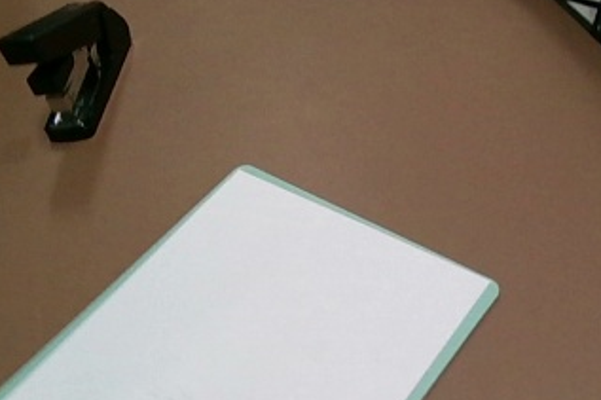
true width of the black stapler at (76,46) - 81 millimetres.
